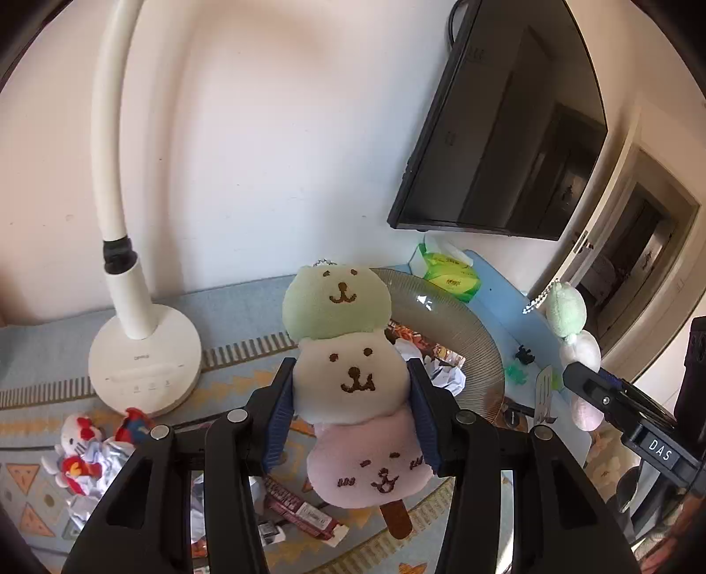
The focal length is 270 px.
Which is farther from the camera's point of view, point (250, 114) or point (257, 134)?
point (257, 134)

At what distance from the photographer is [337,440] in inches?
3.57

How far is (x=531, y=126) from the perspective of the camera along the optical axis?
31.5 centimetres

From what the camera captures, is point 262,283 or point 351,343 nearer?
point 351,343

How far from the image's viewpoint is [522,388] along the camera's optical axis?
0.407 metres

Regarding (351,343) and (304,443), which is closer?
(351,343)

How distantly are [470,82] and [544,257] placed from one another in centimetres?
152.3

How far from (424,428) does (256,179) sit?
1.039 feet

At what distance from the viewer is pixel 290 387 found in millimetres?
98

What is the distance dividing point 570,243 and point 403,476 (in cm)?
198.0

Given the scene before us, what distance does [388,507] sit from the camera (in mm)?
216

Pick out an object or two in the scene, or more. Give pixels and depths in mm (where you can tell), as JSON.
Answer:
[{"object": "glass plate", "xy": [463, 340]}, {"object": "lamp", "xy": [144, 353], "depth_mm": 243}, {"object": "tissue pack", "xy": [450, 276], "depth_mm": 514}, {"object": "screen", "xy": [508, 133], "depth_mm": 301}, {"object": "white wall", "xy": [265, 146], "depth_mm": 272}, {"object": "plush skewer", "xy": [349, 384], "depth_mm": 95}]

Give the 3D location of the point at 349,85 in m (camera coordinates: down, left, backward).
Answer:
(-0.256, 0.001, -0.260)

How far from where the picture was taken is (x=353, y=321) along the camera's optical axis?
11.1 centimetres

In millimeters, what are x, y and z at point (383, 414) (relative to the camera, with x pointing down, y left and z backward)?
(45, -13, -94)

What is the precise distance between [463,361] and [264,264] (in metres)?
0.322

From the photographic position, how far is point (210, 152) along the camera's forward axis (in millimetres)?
241

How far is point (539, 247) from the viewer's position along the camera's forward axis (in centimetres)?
110.3
